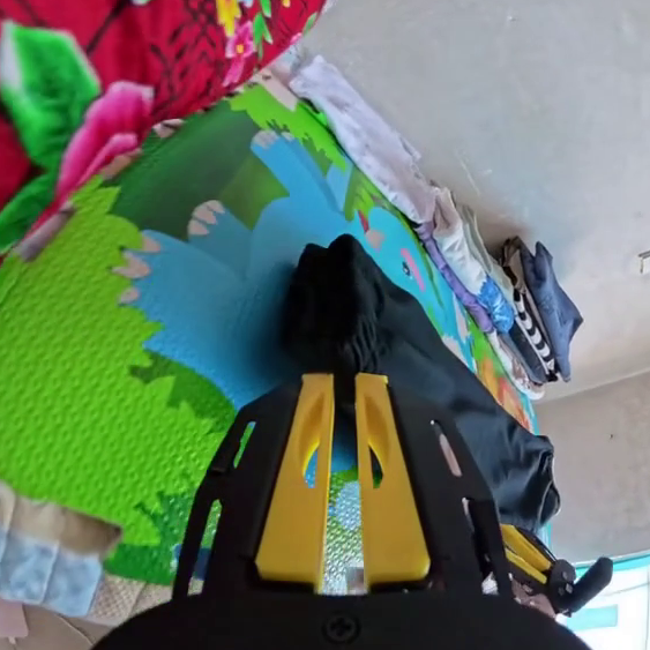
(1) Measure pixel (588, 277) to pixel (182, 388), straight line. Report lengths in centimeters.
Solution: 139.7
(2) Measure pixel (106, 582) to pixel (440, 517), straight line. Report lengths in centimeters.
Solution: 18.9
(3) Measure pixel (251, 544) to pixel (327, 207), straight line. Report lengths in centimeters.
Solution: 40.4
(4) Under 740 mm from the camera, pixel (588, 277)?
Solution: No
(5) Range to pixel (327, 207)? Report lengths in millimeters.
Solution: 410
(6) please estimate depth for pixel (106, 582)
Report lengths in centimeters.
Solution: 12.0
